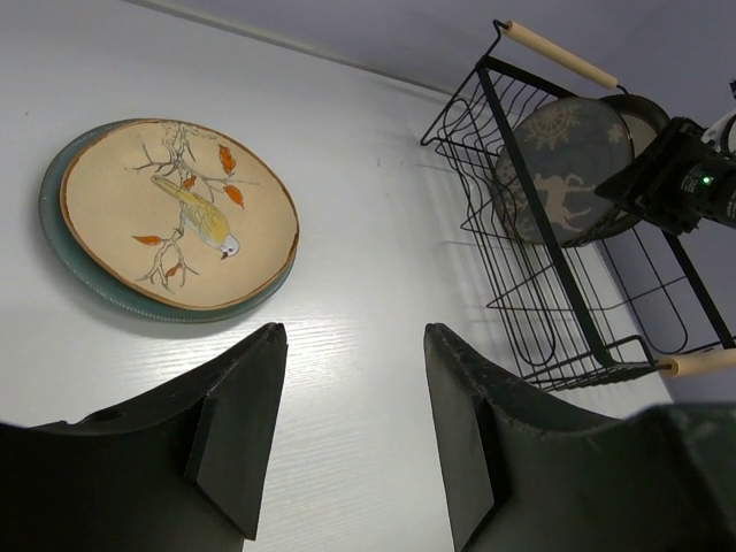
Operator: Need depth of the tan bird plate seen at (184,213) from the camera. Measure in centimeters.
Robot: Roughly 39.9 cm.
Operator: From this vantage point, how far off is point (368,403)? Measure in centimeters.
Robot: Roughly 43.3 cm.
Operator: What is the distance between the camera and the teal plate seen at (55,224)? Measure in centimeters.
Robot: Roughly 34.2 cm.
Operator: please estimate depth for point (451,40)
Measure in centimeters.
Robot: Roughly 74.3 cm.
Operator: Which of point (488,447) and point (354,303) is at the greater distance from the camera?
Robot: Point (354,303).
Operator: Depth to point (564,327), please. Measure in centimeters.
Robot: Roughly 65.4 cm.
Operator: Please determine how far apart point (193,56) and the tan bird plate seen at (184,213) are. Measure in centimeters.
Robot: Roughly 24.8 cm.
